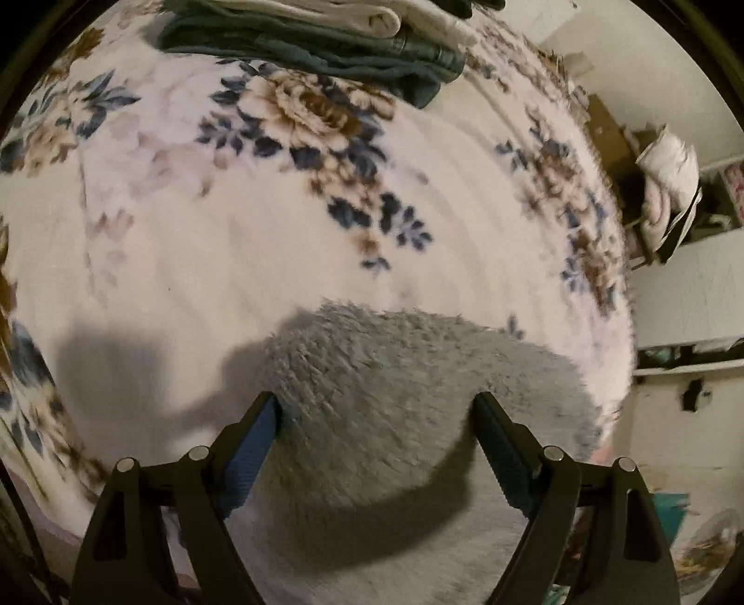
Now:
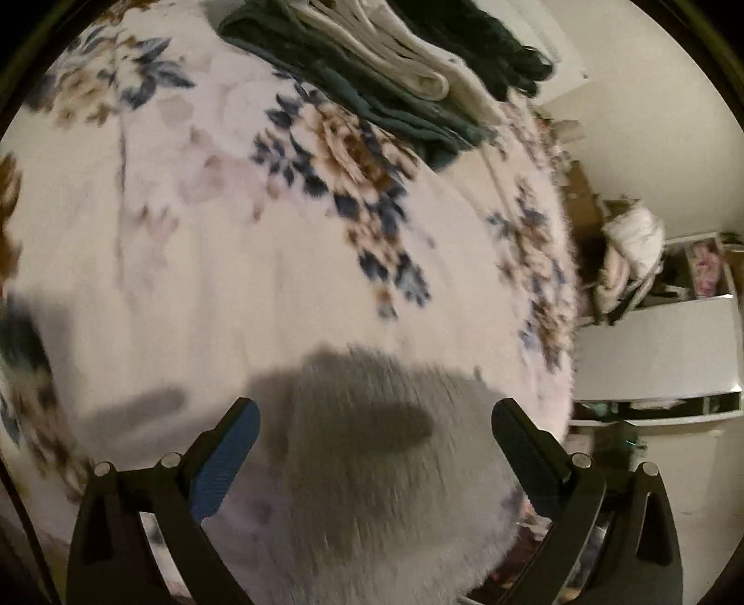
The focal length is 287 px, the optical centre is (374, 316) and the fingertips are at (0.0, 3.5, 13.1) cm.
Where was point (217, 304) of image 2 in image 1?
[175, 284]
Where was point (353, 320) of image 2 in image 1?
[330, 275]
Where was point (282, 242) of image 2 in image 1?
[234, 209]
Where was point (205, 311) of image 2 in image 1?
[165, 293]
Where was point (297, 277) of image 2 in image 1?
[256, 240]
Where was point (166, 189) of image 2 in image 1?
[120, 194]
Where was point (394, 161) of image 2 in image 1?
[364, 105]
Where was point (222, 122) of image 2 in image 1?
[167, 119]
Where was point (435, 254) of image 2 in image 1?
[431, 189]
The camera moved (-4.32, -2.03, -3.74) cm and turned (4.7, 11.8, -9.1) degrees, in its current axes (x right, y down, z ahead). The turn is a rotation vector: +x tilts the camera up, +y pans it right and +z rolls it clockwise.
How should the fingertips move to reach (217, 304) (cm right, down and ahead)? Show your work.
In image 1: (175, 284)
Lens distortion: too large to triangulate
Depth ≈ 14.4 cm
Right of the camera ≈ -8.9 cm
Down from the camera ≈ -0.7 cm
Offset = (right, down, depth) - fingertips = (-8.9, -0.7, 14.4) - (0.0, 3.5, 13.1) = (-8.9, -4.2, 1.3) cm
Would the fingertips close on that exact spot? no
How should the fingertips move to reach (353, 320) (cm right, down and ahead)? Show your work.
In image 1: (330, 275)
Lens distortion: small
Corrected for the turn = (330, 275) rotated by (-4.7, -11.8, 9.1) degrees = (273, 286)
Parallax in x = 273 - 353 = -80 px
Pixels from centre = 273 - 374 = -101 px
Depth = (focal length * move right - pixels from centre * move ahead) / parallax = (287 * (-4.32) - (-101) * (-3.74)) / (-80) = (-1239.84 - 377.74) / (-80) = -1617.58 / (-80) = 20.2 cm
Right of the camera = (x - centre x) * depth / focal length = (353 - 374) * 20.2 / 287 = -1.5 cm
Down from the camera = (y - centre y) * depth / focal length = (320 - 316) * 20.2 / 287 = 0.3 cm
Offset = (right, down, depth) - fingertips = (-1.5, 0.3, 20.2) - (0.0, 3.5, 13.1) = (-1.5, -3.2, 7.1) cm
Would the fingertips close on that exact spot? no
